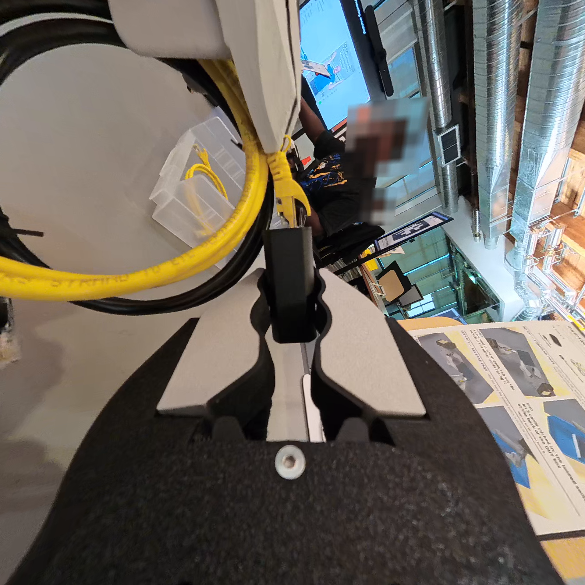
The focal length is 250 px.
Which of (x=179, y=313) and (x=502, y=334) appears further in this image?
(x=502, y=334)

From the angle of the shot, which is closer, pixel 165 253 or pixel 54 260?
pixel 54 260

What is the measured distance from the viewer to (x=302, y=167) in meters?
1.28

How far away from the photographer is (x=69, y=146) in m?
0.27

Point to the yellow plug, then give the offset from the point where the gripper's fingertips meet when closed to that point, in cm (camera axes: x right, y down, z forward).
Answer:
(286, 189), offset (-0.2, -3.5, -3.4)

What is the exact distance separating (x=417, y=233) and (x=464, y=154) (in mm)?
5419

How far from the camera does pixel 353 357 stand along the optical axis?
0.252 ft

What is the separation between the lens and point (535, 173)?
9.531ft

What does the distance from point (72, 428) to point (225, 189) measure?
1.446 feet

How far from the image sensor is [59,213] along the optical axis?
0.23 metres

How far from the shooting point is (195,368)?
0.07 m

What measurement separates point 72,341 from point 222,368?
0.20 m

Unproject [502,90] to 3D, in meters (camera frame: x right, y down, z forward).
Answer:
(2.377, -2.291, 2.781)

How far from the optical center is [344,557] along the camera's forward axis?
0.126 ft

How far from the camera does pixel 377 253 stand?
1.12 metres

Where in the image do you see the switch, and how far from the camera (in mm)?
(289,278), 105 mm

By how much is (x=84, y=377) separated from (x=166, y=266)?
0.555 feet

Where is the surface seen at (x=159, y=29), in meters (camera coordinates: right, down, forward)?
(-0.044, -0.088, 0.082)

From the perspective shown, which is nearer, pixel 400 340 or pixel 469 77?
pixel 400 340
